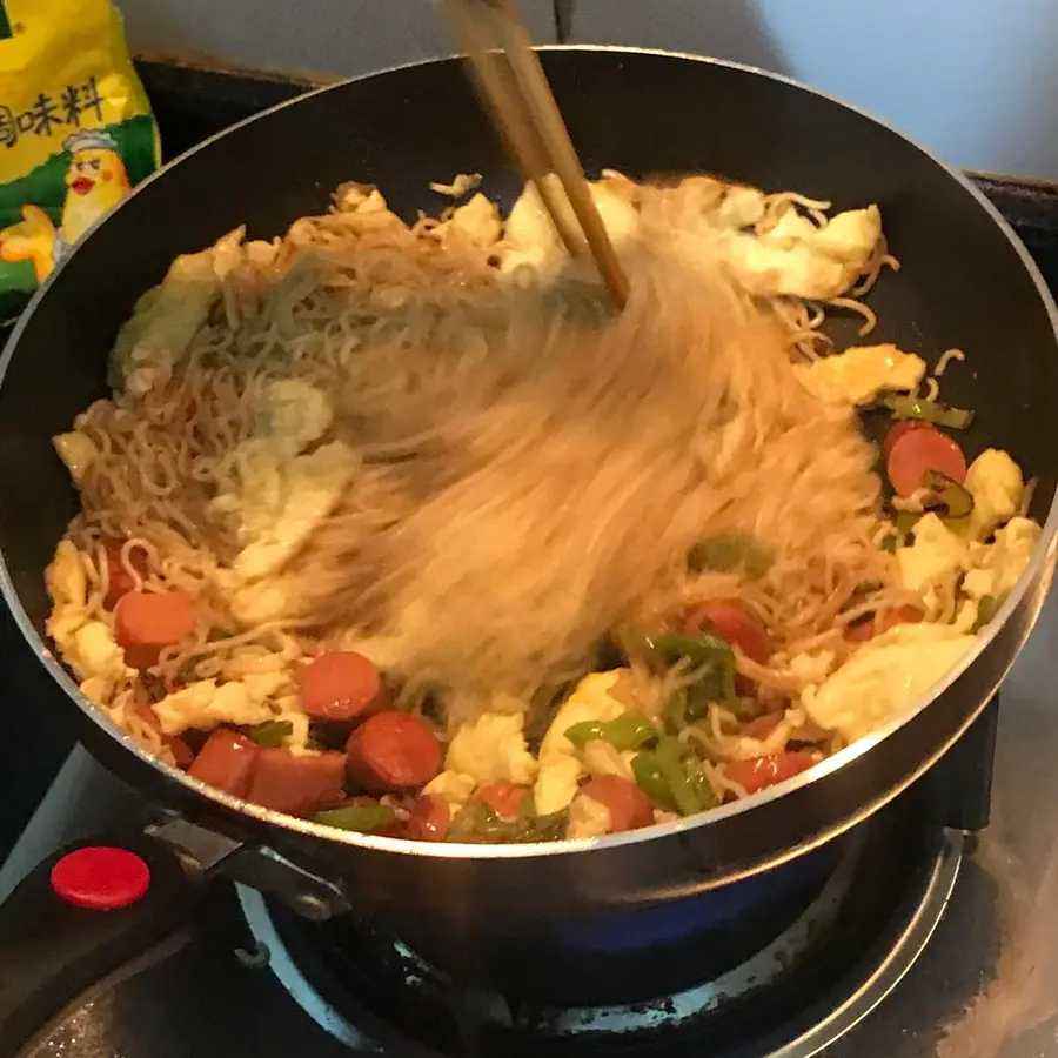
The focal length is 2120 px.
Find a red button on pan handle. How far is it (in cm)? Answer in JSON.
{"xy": [100, 878], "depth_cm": 55.9}
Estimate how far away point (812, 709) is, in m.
0.590
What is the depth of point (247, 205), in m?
0.743
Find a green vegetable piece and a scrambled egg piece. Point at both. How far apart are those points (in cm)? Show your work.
Green vegetable piece: at (506, 830), depth ~ 58.6 cm
Scrambled egg piece: at (884, 678), depth ~ 58.4 cm
Difference in the image plane ~ 11.2 cm
Depth difference = 58.6 - 58.4 = 0.2 cm
Straight-line distance = sqrt(difference in the image plane**2 + depth difference**2) = sqrt(11.2**2 + 0.2**2) = 11.2 cm
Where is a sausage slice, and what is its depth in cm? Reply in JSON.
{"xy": [298, 781], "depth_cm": 59.3}
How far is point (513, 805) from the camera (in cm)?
59.9
